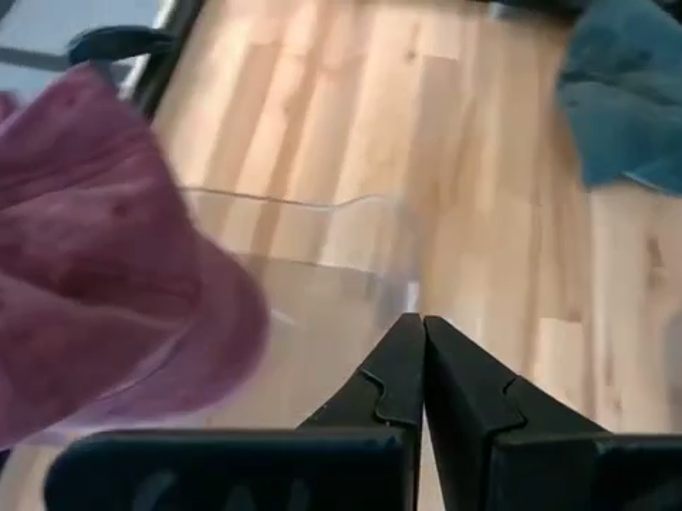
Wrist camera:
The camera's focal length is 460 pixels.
Is it more than 7 inches from the camera to the point at 324,354? Write 1 for yes and 0 for no.
1

From the point at 279,392, how far is the point at 212,112?
11.0 inches

Farther one, the point at 375,77 or the point at 405,237?
the point at 375,77

Report the depth value at the point at 309,180.
16.7 inches

How far off is the point at 375,77 from the point at 309,180?
5.4 inches

